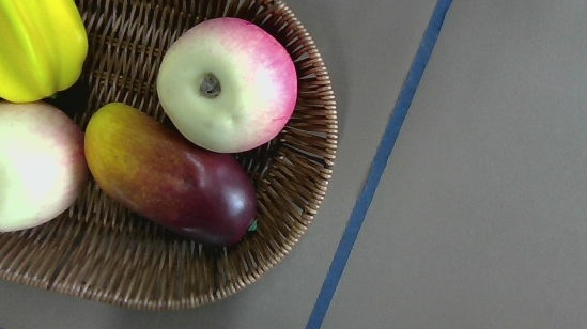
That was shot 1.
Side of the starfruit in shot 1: left.
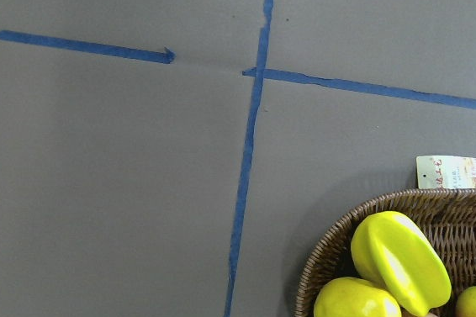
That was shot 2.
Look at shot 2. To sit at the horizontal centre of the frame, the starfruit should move left.
